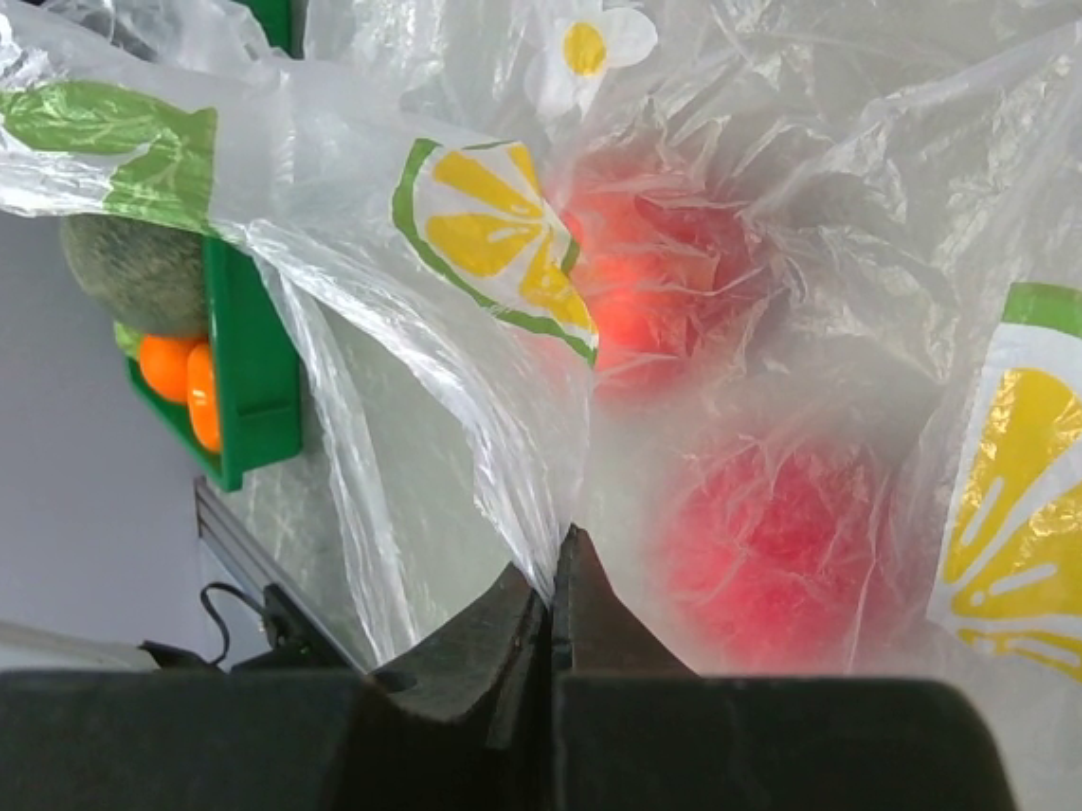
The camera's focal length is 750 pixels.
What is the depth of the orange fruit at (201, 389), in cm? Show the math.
Actual span: about 7.7 cm
Endpoints: (197, 346), (207, 450)
Span in the image = sqrt((207 - 197)^2 + (450 - 346)^2) = 104 px
Depth = focal length * actual span / span in the image = 750 * 7.7 / 104 = 55.5 cm
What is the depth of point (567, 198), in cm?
31.0
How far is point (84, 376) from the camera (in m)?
0.690
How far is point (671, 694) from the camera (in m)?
0.034
